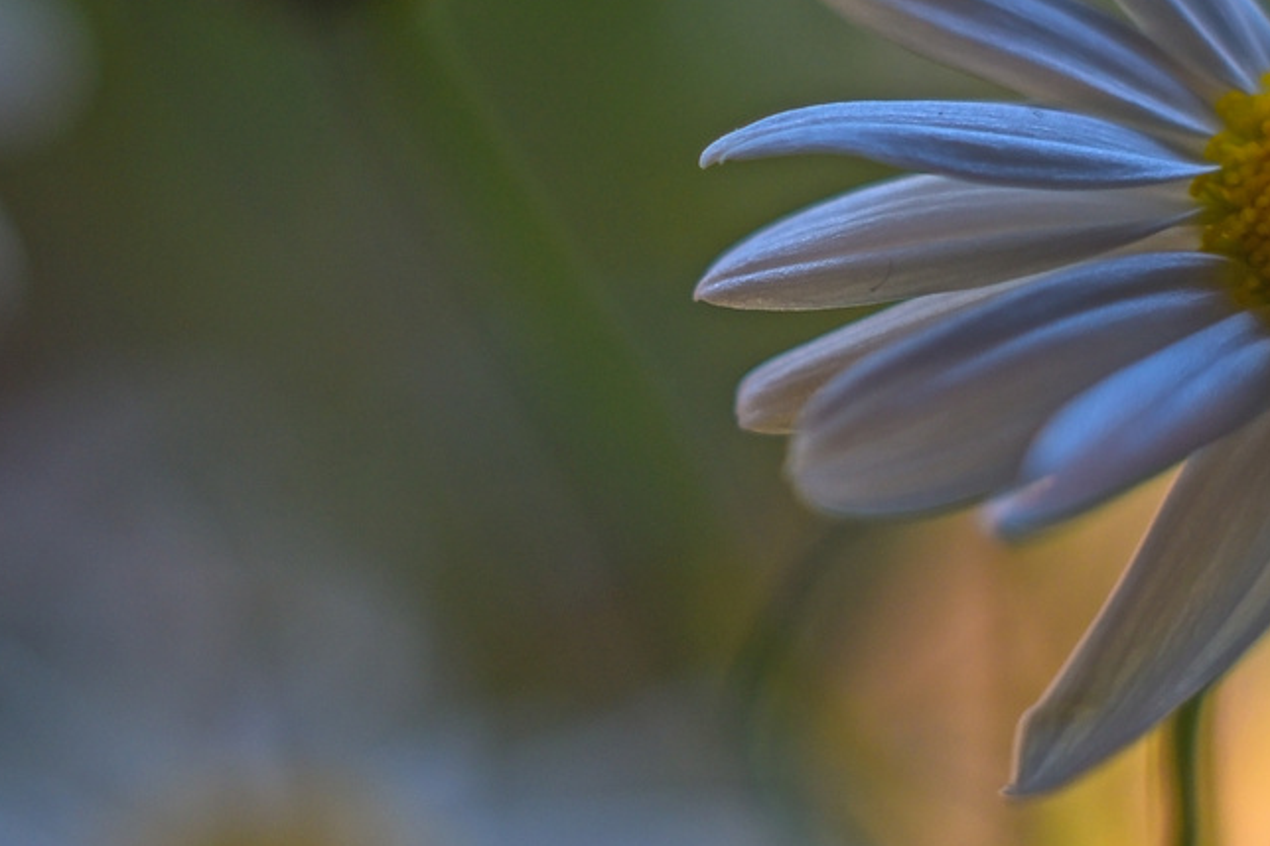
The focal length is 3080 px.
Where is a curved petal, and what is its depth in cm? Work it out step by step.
Pixel: (957, 141)
Opposite edges: (714, 141), (1199, 166)
Size in the image = √((1199 − 714)² + (166 − 141)²) = 486 px
Real size ≈ 1.6 cm
Distance from the camera = focal length × real size / size in the image = 3080 × 1.6 / 486 = 10.1 cm
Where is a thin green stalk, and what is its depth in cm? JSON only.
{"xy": [539, 300], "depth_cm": 17.9}
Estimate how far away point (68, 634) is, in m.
0.189
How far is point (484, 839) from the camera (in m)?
0.184
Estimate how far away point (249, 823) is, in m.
0.185
